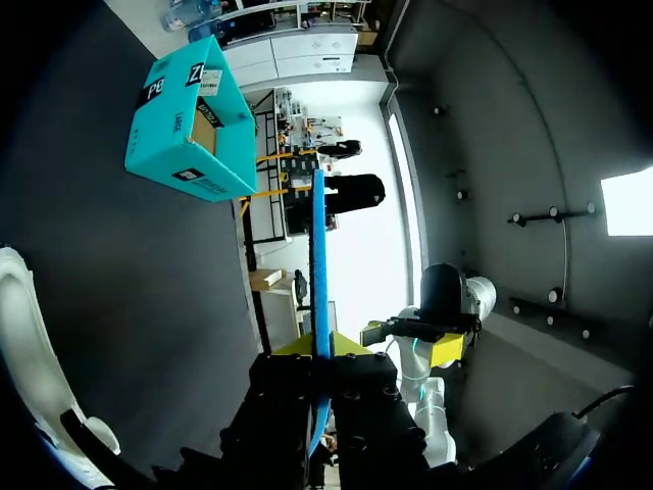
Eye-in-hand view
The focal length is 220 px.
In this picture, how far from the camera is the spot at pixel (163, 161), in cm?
26.5
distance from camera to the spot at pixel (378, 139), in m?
3.210
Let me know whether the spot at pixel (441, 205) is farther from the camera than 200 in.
no
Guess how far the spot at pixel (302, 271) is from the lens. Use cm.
316.1
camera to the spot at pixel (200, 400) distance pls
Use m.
0.353
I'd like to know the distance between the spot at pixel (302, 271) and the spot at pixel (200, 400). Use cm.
280.9
